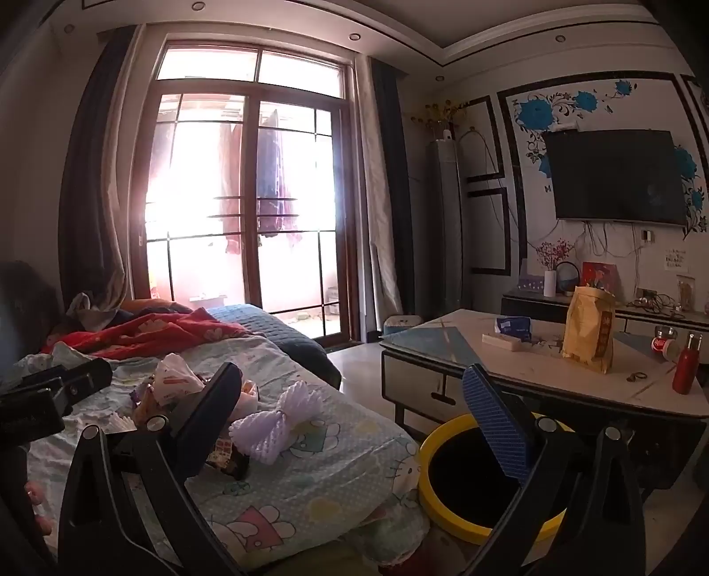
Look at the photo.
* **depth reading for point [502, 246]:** 7.2 feet
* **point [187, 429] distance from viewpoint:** 0.2 feet
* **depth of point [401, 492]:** 0.8 feet
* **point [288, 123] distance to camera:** 6.2 feet
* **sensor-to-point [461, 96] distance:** 7.2 feet
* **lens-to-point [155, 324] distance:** 2.2 feet
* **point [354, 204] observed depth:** 7.3 feet
